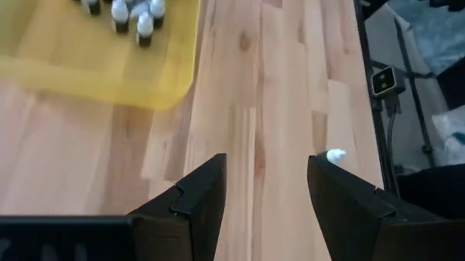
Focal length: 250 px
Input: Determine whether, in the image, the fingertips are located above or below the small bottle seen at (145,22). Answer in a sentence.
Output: In the image, the fingertips are below the small bottle seen at (145,22).
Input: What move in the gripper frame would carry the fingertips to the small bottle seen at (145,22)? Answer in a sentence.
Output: The fingertips will meet the small bottle seen at (145,22) after a gripper-frame move of 13 centimetres to the left, 7 centimetres up and 21 centimetres forward.
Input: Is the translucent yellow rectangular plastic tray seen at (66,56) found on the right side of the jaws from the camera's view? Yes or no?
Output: No
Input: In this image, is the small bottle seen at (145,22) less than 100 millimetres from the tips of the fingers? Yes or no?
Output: No
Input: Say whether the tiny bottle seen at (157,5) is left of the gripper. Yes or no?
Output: Yes
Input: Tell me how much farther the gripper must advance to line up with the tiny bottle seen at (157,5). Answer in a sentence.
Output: Only counting the approach direction, the tiny bottle seen at (157,5) is forward of the fingertip plane by 23 centimetres.
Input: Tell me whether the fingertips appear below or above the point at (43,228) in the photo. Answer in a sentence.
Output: The fingertips appear above the point at (43,228) in the photo.
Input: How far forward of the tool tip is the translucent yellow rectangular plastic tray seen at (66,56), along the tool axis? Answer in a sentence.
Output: Ignoring sideways offset, the translucent yellow rectangular plastic tray seen at (66,56) is ahead of the fingertips along the approach axis by 19 centimetres.
